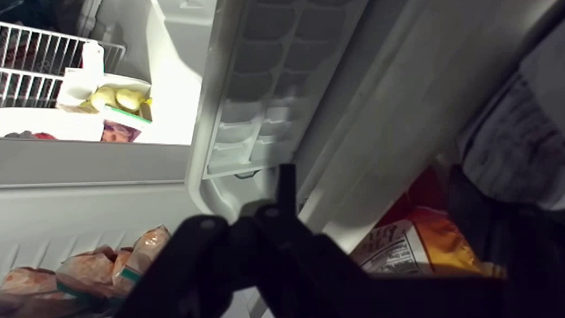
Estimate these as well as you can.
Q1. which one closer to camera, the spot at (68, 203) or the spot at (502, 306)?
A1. the spot at (502, 306)

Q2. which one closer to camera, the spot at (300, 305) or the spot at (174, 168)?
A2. the spot at (300, 305)

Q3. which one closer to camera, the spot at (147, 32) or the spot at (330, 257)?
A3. the spot at (330, 257)

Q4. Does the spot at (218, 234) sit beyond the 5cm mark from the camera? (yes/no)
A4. yes

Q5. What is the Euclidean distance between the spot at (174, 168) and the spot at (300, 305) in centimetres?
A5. about 51.5cm

